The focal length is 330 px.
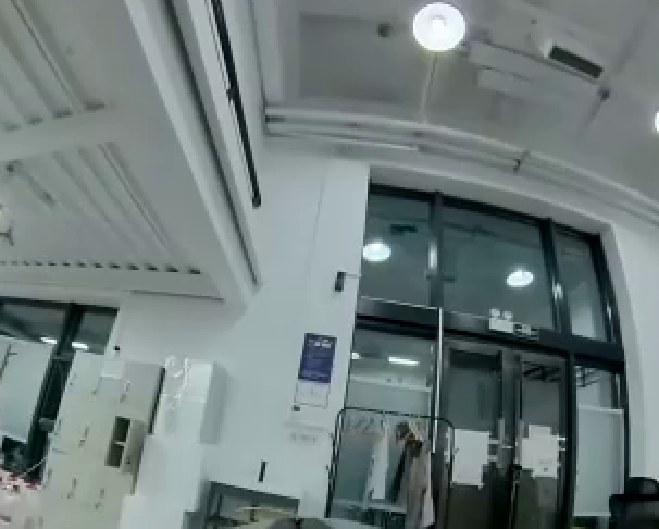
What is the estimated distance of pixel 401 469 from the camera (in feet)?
7.84

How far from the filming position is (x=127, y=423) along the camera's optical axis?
1.95 meters

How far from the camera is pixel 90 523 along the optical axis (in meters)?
1.50

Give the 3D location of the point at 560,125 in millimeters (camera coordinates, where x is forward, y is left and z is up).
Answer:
(4000, -2971, 1961)

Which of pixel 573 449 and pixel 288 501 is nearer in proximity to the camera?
pixel 288 501

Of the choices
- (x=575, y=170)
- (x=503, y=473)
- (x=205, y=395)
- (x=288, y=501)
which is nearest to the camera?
(x=288, y=501)

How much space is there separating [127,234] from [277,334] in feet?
5.12

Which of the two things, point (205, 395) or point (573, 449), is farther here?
point (573, 449)

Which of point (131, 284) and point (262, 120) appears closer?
point (131, 284)

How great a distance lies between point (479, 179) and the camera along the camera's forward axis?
4.02 metres

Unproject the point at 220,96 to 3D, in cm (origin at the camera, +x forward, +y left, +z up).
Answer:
(166.5, 53.4, 89.2)

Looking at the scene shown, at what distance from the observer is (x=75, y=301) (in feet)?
10.38

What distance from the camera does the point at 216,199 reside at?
1.98 meters

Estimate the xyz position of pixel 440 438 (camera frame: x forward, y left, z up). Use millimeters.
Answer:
(2627, -1045, -1511)

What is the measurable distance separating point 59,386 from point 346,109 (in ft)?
15.70

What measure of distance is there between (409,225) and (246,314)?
7.174 feet

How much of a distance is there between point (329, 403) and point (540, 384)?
2.26 metres

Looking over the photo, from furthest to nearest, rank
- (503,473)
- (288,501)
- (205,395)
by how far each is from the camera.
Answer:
1. (503,473)
2. (205,395)
3. (288,501)

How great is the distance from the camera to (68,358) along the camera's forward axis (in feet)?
9.31

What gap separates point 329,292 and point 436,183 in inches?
81.01

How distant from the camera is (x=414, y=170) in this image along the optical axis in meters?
4.01

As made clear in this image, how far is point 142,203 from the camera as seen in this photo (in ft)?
7.26

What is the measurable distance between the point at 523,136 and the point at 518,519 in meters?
4.57
